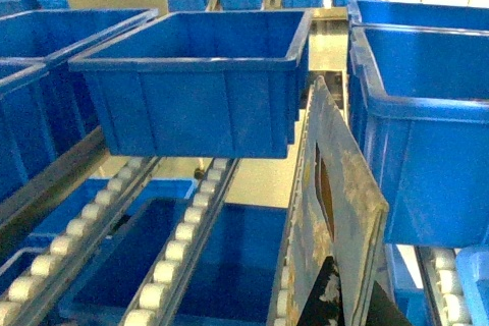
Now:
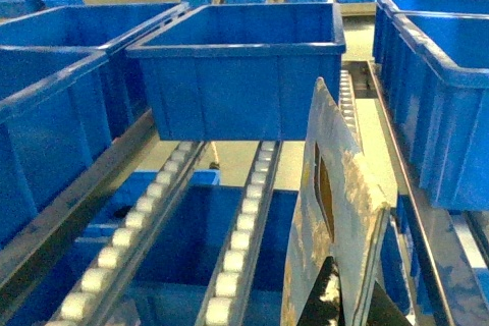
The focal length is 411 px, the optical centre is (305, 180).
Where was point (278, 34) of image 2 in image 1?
[249, 42]
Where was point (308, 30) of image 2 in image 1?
[280, 41]
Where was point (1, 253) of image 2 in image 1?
out of view
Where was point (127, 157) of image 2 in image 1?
[70, 174]
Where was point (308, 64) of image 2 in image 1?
[258, 80]
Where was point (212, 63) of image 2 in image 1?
[158, 77]
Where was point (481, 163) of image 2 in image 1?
[416, 197]
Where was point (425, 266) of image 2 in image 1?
hidden
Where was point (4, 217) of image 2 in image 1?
out of view
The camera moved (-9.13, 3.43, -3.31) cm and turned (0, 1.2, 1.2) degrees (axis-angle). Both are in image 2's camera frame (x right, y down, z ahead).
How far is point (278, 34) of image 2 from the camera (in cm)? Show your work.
Same point in image 1: (249, 42)
Lens distortion: small
With the camera's turn undone = (249, 42) rotated by (0, -1.2, -1.2) degrees = (237, 43)
Shift in x = 237 - 278 = -41 px
Pixels from centre = 237 - 305 = -68 px
Depth = (focal length × move right - pixels from centre × move ahead) / shift = (411 × (-9.13) - (-68) × (-3.31)) / (-41) = (-3752.43 - 225.08) / (-41) = -3977.51 / (-41) = 97.0 cm
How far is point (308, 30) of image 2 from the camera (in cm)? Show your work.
Same point in image 1: (280, 41)
Lens distortion: small
With the camera's turn undone = (280, 41) rotated by (0, -1.2, -1.2) degrees = (268, 41)
Shift in x = 268 - 308 = -40 px
Pixels from centre = 268 - 305 = -37 px
Depth = (focal length × move right - pixels from centre × move ahead) / shift = (411 × (-9.13) - (-37) × (-3.31)) / (-40) = (-3752.43 - 122.47) / (-40) = -3874.9 / (-40) = 96.9 cm
